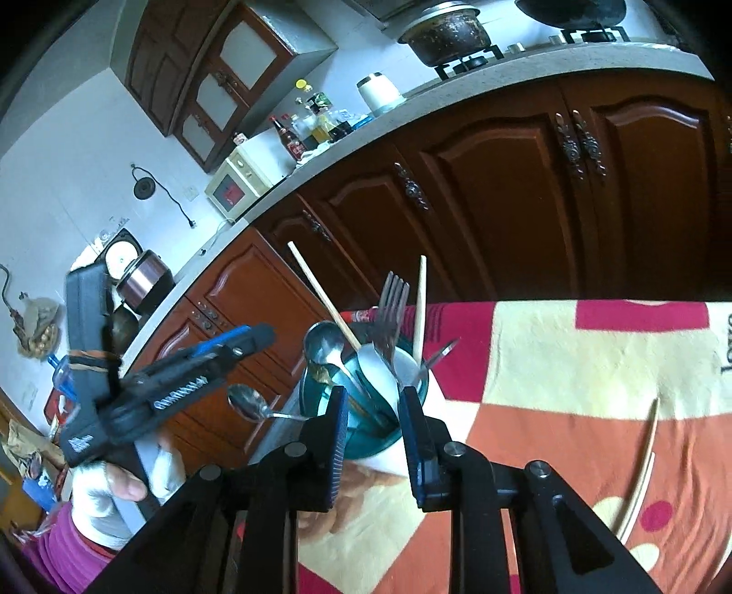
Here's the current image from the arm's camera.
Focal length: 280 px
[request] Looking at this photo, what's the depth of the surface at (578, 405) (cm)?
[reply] About 21.0 cm from the camera.
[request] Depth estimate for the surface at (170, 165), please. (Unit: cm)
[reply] I'd say 120.1 cm.
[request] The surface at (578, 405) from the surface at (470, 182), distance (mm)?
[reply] Around 531 mm.
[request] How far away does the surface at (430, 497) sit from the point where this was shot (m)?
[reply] The depth is 0.067 m.
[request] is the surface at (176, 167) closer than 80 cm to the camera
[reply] No.
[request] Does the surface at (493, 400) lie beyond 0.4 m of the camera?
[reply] No.
